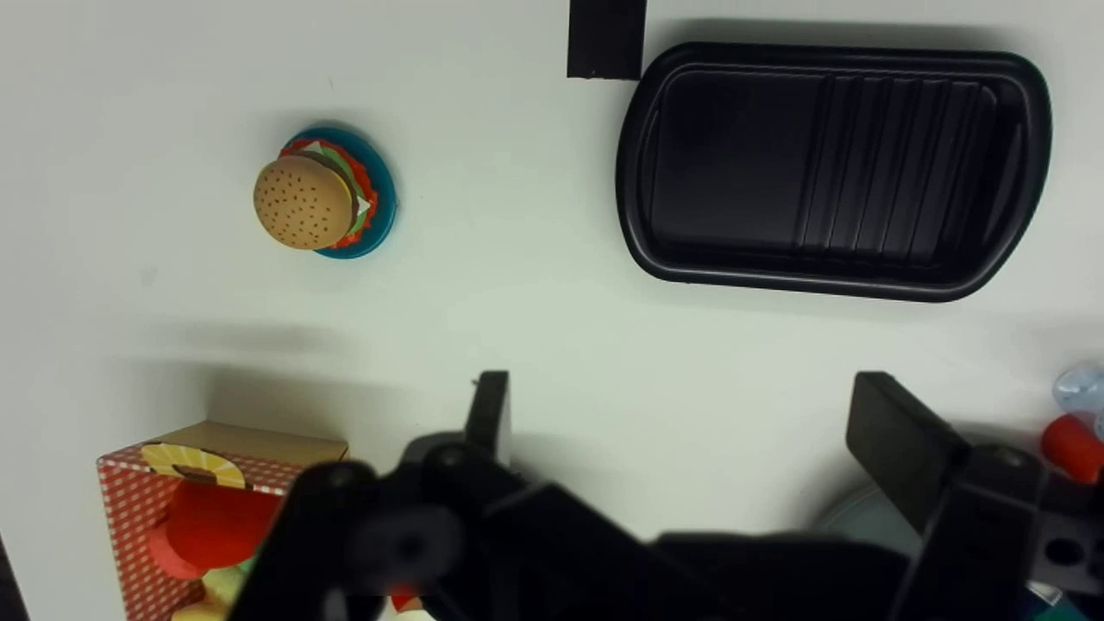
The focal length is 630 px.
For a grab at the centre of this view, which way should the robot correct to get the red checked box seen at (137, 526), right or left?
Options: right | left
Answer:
left
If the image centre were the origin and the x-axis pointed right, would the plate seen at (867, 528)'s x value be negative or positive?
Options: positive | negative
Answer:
positive
